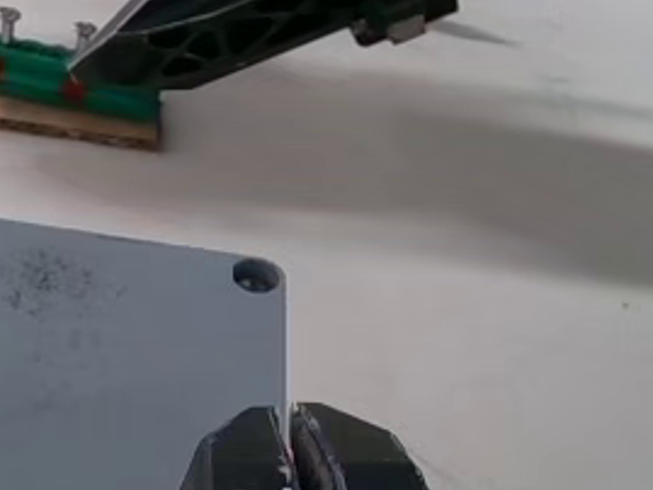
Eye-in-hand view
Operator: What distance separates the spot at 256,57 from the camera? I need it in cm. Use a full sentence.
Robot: The z-distance from the camera to the spot at 256,57 is 24.1 cm.
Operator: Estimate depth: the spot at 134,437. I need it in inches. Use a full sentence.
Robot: The z-distance from the camera to the spot at 134,437 is 4.7 in.
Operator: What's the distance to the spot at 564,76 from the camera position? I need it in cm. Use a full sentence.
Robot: From the viewpoint of this photo, the spot at 564,76 is 35.0 cm away.
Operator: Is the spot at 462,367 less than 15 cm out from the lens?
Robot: No.
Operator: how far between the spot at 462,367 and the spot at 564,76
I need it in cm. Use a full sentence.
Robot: The Euclidean distance from the spot at 462,367 to the spot at 564,76 measures 15.9 cm.
